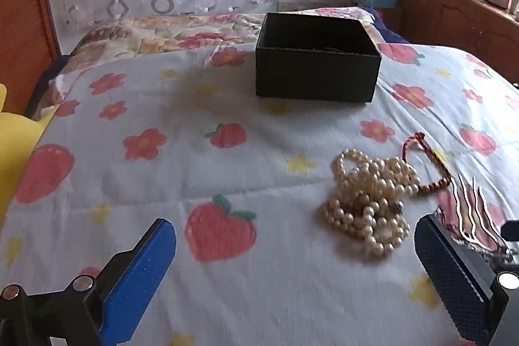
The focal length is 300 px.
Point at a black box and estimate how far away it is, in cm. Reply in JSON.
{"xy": [308, 56], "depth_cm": 28.3}
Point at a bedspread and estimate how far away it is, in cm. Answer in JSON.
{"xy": [270, 327], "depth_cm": 14.1}
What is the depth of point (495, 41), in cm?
121.0
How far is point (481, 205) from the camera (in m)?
0.22
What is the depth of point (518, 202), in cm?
21.7
